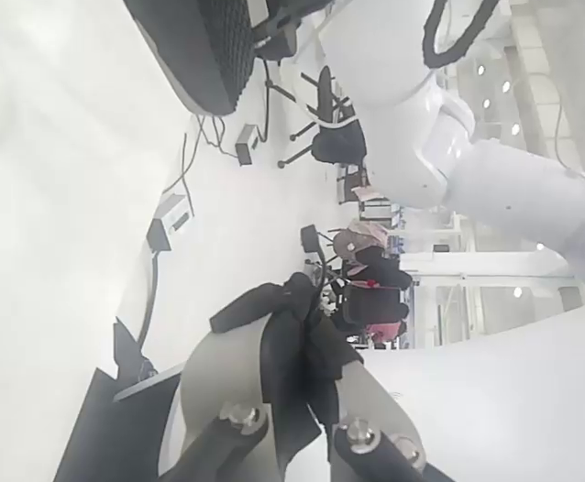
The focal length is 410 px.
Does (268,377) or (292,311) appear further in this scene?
(292,311)

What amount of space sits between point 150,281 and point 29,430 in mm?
1404

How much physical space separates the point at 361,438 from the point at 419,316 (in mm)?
5066

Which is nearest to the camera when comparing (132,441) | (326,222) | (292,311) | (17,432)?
(292,311)

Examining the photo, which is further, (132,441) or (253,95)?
(253,95)

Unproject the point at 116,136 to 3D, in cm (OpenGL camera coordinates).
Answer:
(-16.1, 8.9, -41.6)

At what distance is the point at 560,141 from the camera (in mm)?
5250

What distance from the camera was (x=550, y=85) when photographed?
17.874 feet

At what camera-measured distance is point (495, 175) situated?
17.85 inches

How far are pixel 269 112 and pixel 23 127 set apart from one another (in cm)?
292.1

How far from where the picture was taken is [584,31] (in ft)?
17.95

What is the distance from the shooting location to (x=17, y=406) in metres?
0.27

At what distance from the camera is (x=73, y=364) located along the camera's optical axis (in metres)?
0.33

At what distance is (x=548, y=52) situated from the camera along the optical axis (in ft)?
18.93

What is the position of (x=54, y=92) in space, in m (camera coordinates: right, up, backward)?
(-0.178, 0.104, -0.349)

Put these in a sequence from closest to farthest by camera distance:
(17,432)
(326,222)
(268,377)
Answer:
1. (268,377)
2. (17,432)
3. (326,222)

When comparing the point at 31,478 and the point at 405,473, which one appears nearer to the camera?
the point at 405,473

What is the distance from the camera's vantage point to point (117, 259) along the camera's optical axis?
396 millimetres

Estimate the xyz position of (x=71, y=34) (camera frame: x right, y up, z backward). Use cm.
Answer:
(-17.2, 15.3, -37.4)

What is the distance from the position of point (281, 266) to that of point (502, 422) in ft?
10.16

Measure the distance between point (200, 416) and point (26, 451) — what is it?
0.26 m

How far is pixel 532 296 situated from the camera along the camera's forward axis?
4.76 meters

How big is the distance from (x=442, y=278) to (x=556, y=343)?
15.731 ft
